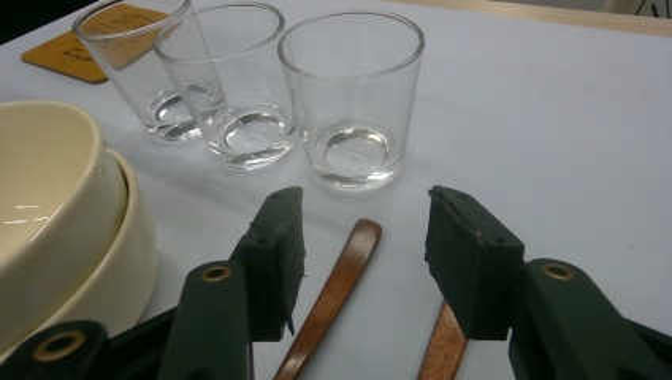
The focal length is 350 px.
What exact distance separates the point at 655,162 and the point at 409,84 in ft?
0.584

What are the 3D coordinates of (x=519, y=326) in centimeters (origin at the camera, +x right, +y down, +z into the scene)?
(3.7, 2.8, 7.0)

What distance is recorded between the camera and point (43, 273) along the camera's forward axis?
0.337ft

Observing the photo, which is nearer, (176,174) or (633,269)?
(633,269)

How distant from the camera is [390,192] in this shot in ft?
0.711

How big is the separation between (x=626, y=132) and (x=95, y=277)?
1.036 ft

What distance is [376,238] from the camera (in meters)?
0.189

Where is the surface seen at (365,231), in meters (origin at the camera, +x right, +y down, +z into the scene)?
(0.016, 0.023, 0.191)

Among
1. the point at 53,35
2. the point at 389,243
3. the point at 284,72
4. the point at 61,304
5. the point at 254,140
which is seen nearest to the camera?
the point at 61,304

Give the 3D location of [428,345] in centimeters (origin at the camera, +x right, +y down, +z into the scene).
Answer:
(4.2, 7.0, 15.4)

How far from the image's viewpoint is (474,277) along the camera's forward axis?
2.90 inches

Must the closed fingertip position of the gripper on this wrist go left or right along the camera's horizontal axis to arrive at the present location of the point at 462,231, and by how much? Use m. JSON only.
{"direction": "right", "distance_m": 0.020}

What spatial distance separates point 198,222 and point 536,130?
0.238 m

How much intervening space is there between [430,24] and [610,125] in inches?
7.73

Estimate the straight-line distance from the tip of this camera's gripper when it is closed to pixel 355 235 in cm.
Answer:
8.0

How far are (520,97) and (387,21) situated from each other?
0.142 m

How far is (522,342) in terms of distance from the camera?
0.068 m

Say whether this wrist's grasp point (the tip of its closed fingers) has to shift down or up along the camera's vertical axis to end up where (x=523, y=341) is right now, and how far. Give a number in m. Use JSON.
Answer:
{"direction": "down", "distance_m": 0.023}

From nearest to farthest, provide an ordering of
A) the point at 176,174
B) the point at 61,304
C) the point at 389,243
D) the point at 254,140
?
the point at 61,304, the point at 389,243, the point at 254,140, the point at 176,174

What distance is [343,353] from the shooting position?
0.514 feet

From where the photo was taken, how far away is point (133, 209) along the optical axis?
139mm

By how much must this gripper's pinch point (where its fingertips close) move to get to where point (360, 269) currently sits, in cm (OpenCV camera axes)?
(0.4, 3.4, 6.5)

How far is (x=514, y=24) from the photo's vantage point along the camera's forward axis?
344mm

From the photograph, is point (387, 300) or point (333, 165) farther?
point (333, 165)

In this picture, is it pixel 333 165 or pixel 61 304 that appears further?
pixel 333 165

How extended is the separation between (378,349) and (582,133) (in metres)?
0.206

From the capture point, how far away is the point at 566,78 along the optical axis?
0.922 ft
